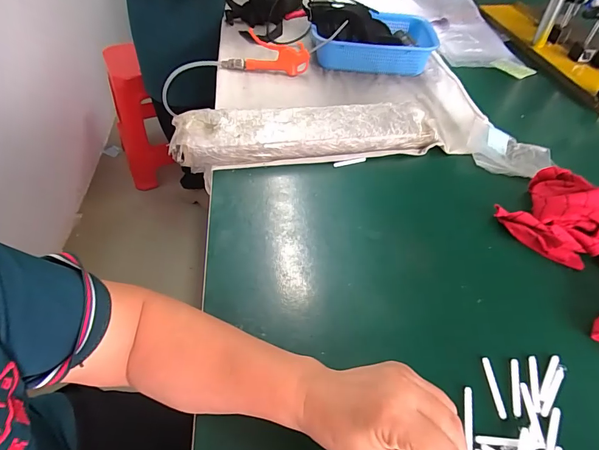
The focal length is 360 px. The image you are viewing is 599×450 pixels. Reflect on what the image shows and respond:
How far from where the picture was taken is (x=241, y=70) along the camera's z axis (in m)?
0.786

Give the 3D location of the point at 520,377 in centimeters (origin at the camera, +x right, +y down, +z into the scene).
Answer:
(23.7, 16.3, 39.0)

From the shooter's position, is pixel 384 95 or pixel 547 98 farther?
pixel 547 98

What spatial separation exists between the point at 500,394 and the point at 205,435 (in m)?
0.298

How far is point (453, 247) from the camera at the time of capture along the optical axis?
1.677 ft

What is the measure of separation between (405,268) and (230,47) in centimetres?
68.1

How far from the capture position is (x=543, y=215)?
1.708ft

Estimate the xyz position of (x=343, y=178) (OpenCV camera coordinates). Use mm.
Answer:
(73, -77, 589)

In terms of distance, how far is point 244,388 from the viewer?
30.7 cm

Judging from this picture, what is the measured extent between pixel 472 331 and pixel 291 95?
0.568m

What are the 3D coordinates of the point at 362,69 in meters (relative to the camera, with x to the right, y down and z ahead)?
(0.143, -0.356, 0.821)

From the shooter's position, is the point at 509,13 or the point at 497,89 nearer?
the point at 497,89

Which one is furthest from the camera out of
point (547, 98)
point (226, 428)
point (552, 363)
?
point (547, 98)

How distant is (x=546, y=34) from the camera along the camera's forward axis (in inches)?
36.48

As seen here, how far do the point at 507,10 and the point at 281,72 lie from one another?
34.08 inches

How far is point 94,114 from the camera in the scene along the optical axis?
1517 millimetres

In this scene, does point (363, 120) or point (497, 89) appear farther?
point (497, 89)

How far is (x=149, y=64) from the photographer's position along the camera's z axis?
3.169ft

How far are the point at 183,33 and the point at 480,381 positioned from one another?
3.190 ft

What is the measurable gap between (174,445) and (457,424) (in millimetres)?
372

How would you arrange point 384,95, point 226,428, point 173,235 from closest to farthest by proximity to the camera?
point 226,428 < point 384,95 < point 173,235

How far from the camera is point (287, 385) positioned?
29.8 centimetres

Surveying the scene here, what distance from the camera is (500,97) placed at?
0.959 meters
